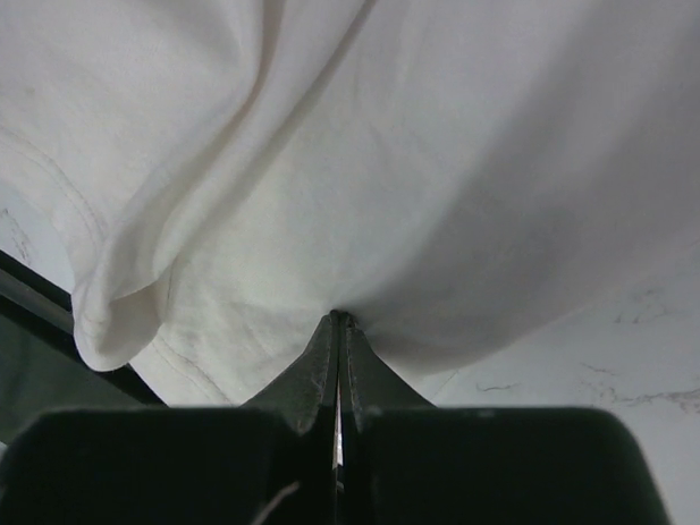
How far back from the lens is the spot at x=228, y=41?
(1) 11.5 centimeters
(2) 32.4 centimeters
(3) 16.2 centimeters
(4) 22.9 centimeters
(1) 11.5 centimeters
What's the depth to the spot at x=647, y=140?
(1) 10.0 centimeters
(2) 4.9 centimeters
(1) 10.0 centimeters
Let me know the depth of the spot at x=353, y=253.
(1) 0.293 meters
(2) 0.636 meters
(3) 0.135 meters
(3) 0.135 meters
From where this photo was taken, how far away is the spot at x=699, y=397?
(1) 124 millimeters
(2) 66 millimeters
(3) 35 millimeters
(1) 124 millimeters
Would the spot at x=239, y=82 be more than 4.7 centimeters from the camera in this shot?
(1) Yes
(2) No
(1) Yes
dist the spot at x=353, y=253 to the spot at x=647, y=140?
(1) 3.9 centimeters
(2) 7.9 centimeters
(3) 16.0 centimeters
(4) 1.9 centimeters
(2) 7.9 centimeters
